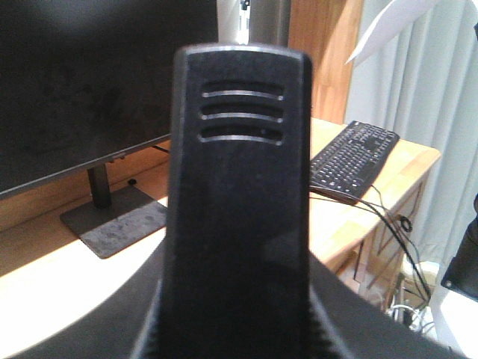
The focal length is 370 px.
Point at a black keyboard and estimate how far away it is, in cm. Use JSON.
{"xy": [355, 158], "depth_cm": 94.9}
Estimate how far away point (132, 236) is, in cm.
71.5
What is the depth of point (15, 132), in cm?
53.9
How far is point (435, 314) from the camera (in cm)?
62.5
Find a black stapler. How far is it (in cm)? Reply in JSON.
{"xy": [239, 209], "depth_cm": 7.8}
